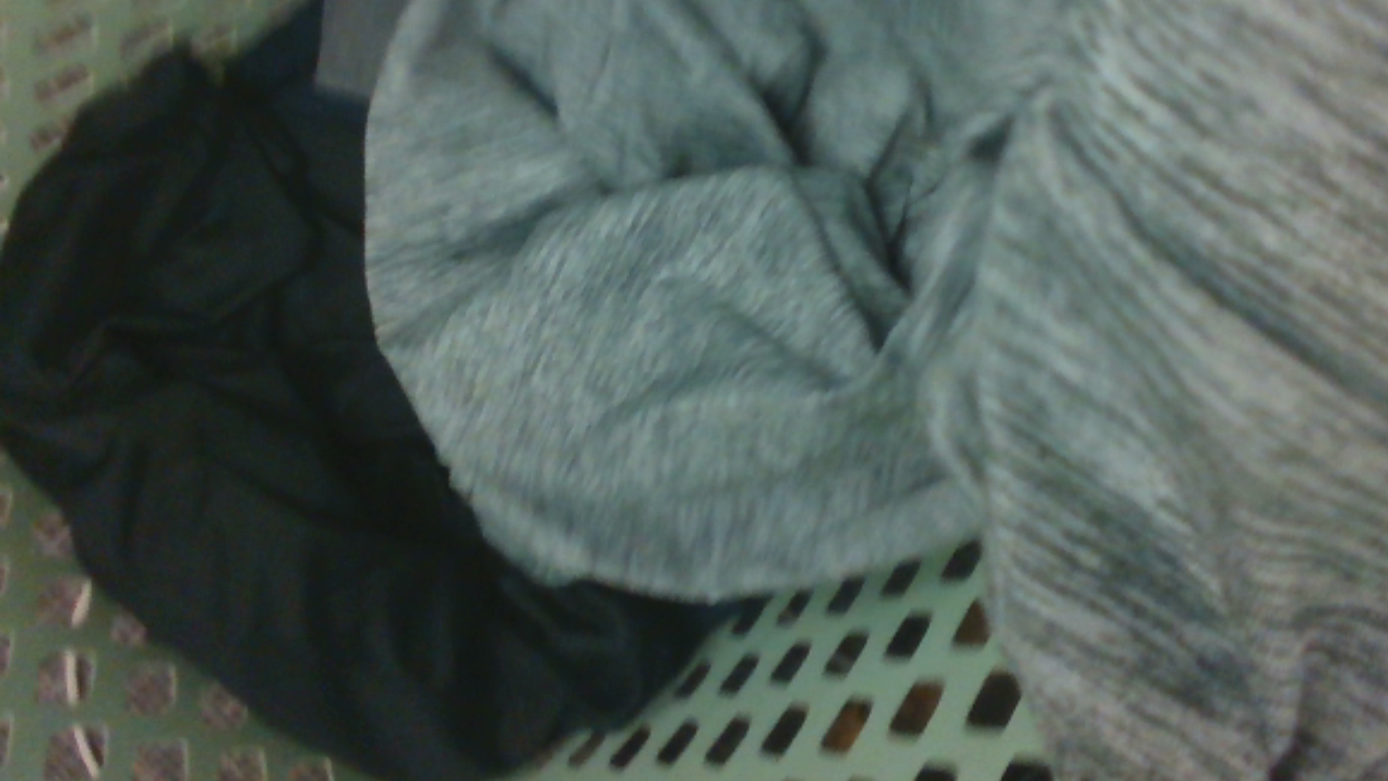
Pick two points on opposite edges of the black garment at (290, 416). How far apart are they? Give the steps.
Physical size ~ 34.1 cm
Edge pixels: (80, 119), (531, 756)
Apparent size = sqrt((531 - 80)**2 + (756 - 119)**2) = 780 px
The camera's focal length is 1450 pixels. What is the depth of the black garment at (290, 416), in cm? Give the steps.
Distance = focal length * physical size / apparent size = 1450 * 34.1 / 780 = 63.4 cm
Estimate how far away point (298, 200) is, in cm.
66.6
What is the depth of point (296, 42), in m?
0.670
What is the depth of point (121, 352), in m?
0.630
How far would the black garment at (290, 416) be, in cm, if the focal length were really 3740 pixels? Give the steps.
Distance = focal length * physical size / apparent size = 3740 * 34.1 / 780 = 163.5 cm
